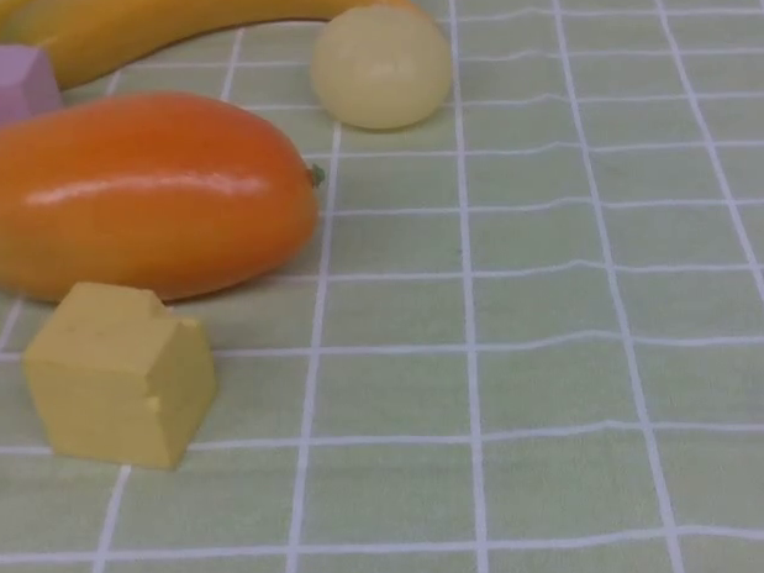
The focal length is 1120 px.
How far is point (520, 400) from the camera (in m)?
0.33
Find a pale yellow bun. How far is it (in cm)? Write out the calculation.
Pixel: (382, 66)
Endpoints: (310, 66), (452, 66)
Span in pixels = 452 - 310 = 142 px
Real span ≈ 5.5 cm
Distance from the camera = focal length × real span / span in pixels = 1120 × 5.5 / 142 = 43.4 cm
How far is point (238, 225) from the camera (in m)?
0.34
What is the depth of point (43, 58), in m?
0.42
